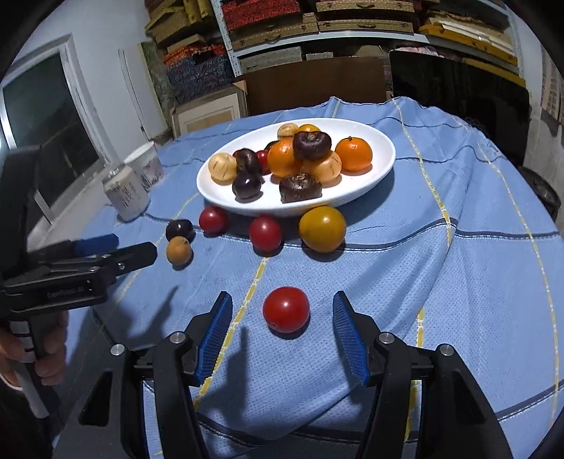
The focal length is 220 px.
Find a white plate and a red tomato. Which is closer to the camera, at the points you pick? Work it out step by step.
White plate: pixel (382, 155), depth: about 23.1 cm
Red tomato: pixel (286, 309), depth: about 12.5 cm
Depths: 12.5 < 23.1
Closer to the camera: red tomato
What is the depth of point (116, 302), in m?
0.189
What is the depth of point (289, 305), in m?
0.126
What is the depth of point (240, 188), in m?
0.228
